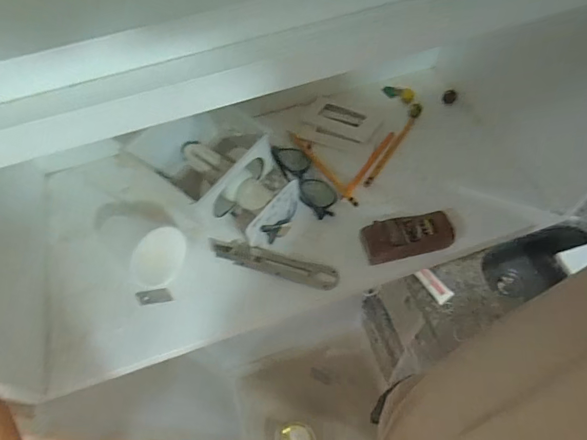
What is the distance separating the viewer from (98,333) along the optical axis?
46.7 cm

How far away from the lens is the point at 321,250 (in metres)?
0.519

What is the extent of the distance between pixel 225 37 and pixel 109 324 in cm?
40.3

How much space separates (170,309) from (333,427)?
1.674m

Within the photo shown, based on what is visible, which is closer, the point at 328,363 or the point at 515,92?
the point at 515,92

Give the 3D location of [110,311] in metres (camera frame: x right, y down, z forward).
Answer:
(-0.223, 0.111, 0.480)

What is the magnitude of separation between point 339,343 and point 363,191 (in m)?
1.620

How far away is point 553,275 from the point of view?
1343 mm

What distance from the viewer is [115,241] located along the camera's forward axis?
516 mm

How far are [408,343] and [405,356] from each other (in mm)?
75

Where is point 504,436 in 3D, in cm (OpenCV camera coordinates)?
(13.2, 13.6, 24.7)

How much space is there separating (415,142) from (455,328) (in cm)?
68.2

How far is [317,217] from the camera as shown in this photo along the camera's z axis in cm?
52.9

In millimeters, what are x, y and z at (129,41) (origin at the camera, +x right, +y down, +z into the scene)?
(-73, -80, 176)

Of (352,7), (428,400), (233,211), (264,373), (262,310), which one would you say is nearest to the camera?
(352,7)

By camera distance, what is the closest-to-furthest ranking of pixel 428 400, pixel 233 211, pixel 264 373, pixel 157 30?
pixel 157 30 → pixel 428 400 → pixel 233 211 → pixel 264 373

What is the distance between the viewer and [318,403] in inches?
75.13

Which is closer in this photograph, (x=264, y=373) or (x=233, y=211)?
(x=233, y=211)

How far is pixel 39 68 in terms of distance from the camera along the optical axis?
0.176m

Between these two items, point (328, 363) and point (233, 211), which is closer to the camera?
point (233, 211)

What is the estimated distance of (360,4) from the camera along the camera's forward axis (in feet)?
0.643

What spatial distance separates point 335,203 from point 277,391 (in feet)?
5.330

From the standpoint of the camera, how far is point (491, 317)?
108.3cm
